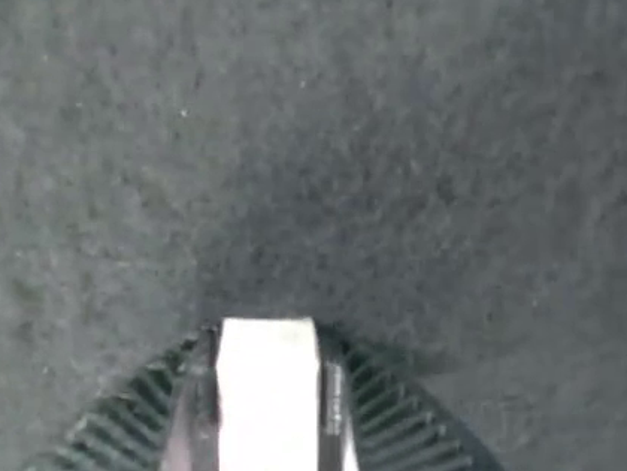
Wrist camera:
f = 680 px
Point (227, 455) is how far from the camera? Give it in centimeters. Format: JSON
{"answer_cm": 11.5}
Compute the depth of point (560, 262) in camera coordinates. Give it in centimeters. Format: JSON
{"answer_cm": 10.5}
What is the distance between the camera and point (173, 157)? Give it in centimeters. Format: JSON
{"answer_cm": 9.8}
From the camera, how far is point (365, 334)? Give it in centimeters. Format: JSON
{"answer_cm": 11.1}
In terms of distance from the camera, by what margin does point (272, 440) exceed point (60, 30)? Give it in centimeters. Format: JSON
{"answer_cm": 2.4}
